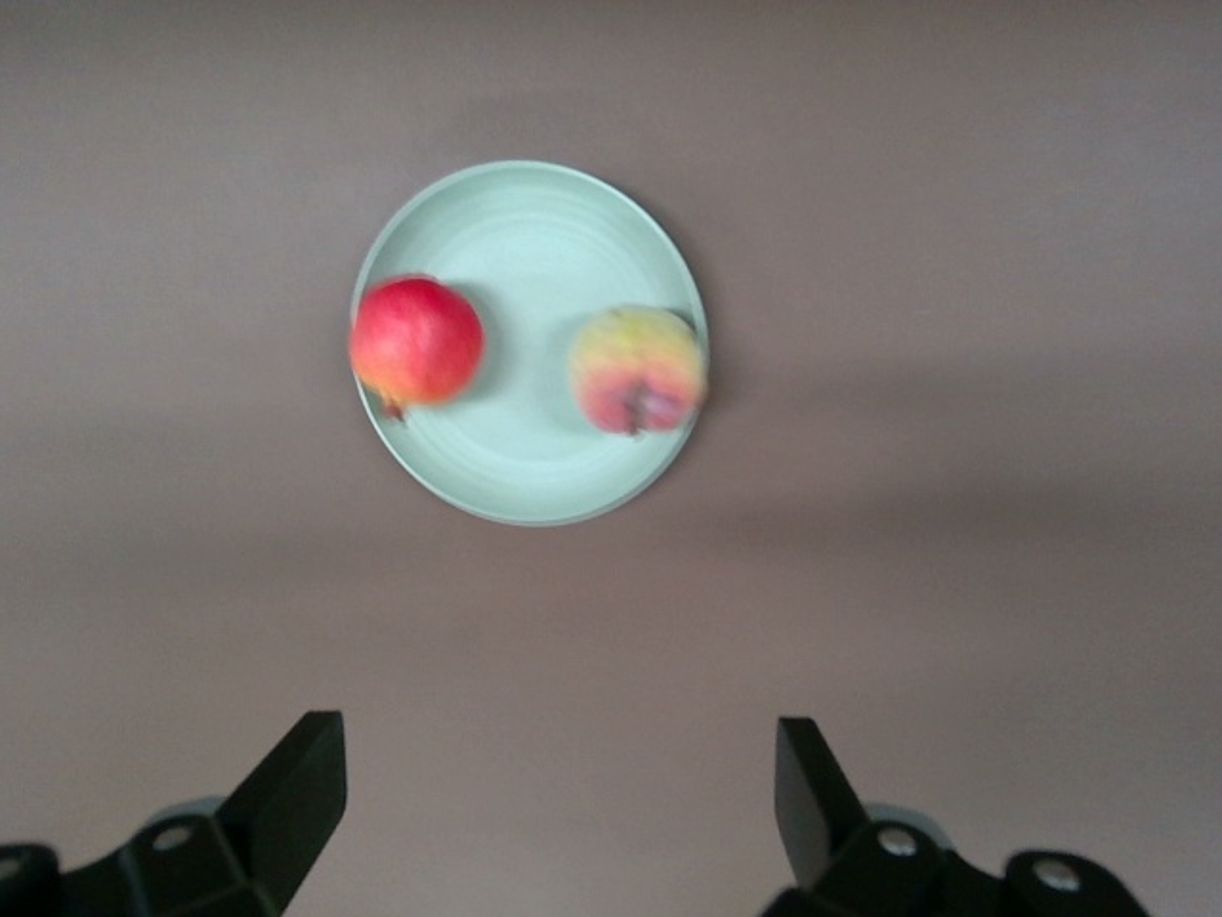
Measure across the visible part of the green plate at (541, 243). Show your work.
Real span ≈ 22.6 cm
Opposite edges: (529, 163), (529, 524)
Span in the image = 524 - 163 = 361 px
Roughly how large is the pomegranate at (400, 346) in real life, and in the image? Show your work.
Real span ≈ 7.9 cm
Opposite edges: (351, 365), (476, 317)
Span in the image = √((476 - 351)² + (365 - 317)²) = 134 px
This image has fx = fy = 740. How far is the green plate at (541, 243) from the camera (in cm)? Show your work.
Depth = focal length · real span / span in the image = 740 · 22.6 / 361 = 46.3 cm
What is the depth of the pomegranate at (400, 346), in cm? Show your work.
Depth = focal length · real span / span in the image = 740 · 7.9 / 134 = 43.6 cm
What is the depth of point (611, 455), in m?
0.490
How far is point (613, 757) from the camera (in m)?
0.561
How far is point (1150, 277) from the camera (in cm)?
44.2
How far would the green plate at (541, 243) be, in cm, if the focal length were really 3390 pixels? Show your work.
Depth = focal length · real span / span in the image = 3390 · 22.6 / 361 = 212.2 cm
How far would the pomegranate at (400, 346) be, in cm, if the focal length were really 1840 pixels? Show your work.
Depth = focal length · real span / span in the image = 1840 · 7.9 / 134 = 108.5 cm
